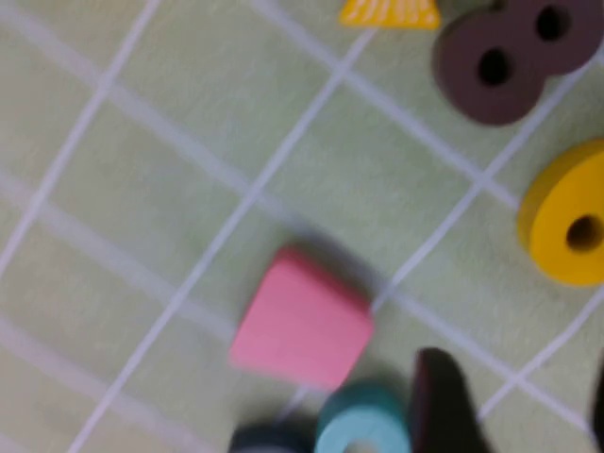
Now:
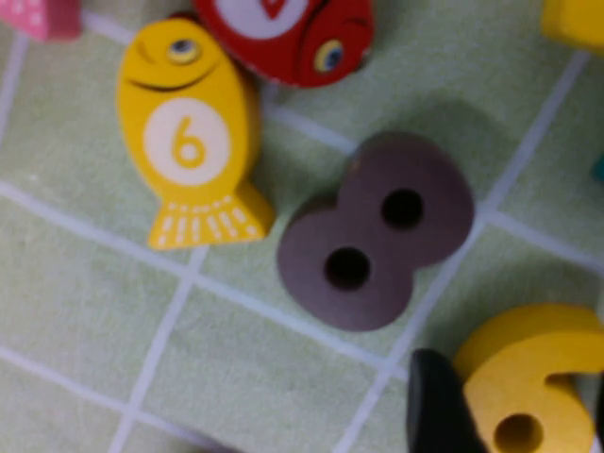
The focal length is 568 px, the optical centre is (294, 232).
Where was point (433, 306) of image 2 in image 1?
[535, 130]
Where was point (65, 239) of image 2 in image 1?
[243, 18]
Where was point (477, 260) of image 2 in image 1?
[579, 95]
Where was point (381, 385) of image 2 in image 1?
[474, 196]
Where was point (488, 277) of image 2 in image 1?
[583, 112]
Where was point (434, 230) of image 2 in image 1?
[572, 44]
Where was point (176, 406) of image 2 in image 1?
[295, 191]
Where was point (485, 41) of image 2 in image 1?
out of view
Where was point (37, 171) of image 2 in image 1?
out of view
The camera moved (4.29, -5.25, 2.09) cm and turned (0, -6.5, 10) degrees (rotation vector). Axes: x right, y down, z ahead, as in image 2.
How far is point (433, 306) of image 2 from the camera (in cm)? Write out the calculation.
Match in image 1: (535, 130)
Lens distortion: small
Corrected for the turn = (535, 130) rotated by (0, 6.5, -10) degrees = (592, 76)
Parallax in y = 76 - 306 = -230 px
Pixels from centre = 76 - 232 = -156 px
Depth = (focal length * move down - pixels from centre * move ahead) / parallax = (568 * (-5.25) - (-156) * 2.09) / (-230) = (-2982 - (-326.04)) / (-230) = -2655.96 / (-230) = 11.5 cm
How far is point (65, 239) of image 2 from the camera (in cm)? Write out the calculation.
Match in image 1: (243, 18)
Lens distortion: small
Corrected for the turn = (243, 18) rotated by (0, 6.5, -10) degrees = (271, 26)
Parallax in y = 26 - 239 = -213 px
Pixels from centre = 26 - 232 = -206 px
Depth = (focal length * move down - pixels from centre * move ahead) / parallax = (568 * (-5.25) - (-206) * 2.09) / (-213) = (-2982 - (-430.54)) / (-213) = -2551.46 / (-213) = 12.0 cm
